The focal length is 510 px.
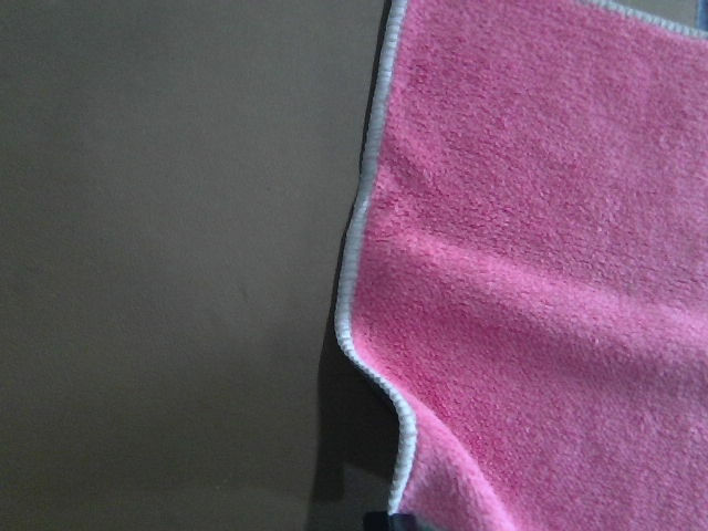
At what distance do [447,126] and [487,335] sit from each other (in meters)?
0.081

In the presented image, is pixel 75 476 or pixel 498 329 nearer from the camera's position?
pixel 75 476

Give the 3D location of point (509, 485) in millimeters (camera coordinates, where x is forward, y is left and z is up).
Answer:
(189, -57, -80)

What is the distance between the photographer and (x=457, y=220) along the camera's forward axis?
0.195 m

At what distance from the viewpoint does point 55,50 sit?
0.175 meters

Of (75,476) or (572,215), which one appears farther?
(572,215)

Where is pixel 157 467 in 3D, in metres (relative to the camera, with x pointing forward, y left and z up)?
(0.169, 0.065, -0.066)

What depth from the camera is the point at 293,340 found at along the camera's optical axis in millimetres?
181

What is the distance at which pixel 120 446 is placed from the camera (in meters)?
0.168

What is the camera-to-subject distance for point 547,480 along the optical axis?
192 millimetres

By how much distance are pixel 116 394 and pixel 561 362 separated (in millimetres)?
159

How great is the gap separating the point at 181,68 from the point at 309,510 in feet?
0.529

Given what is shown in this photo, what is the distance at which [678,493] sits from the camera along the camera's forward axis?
0.663 feet

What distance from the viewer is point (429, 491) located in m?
0.158

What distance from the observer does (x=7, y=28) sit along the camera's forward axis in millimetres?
173

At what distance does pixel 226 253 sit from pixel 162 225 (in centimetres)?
2.4

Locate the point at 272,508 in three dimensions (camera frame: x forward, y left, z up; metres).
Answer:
(0.175, 0.028, -0.082)

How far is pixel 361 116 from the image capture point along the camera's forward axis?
0.195 m

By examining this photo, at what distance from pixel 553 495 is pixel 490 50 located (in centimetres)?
17.4

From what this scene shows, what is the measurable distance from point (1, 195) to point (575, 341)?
0.684 feet

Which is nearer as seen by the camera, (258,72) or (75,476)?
(75,476)
